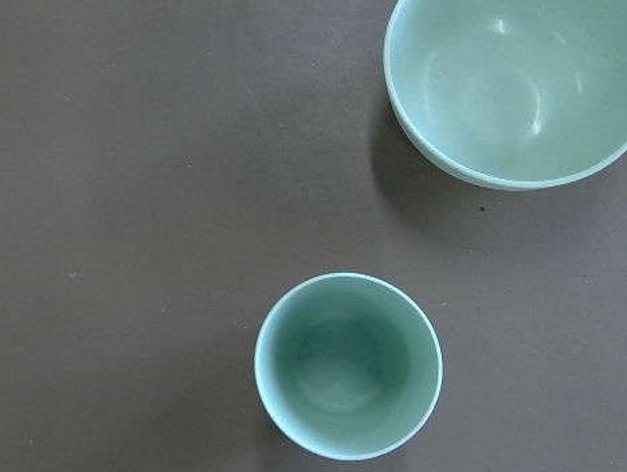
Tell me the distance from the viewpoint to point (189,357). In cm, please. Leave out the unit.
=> 34.1
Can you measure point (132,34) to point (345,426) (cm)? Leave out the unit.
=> 26.2
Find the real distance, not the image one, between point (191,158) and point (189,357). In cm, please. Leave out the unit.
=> 11.5
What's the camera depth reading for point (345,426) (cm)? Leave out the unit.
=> 30.6
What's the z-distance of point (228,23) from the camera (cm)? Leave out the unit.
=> 37.8
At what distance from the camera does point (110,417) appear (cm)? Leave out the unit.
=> 33.5
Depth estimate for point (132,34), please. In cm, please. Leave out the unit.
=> 37.7
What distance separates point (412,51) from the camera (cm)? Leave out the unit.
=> 34.2
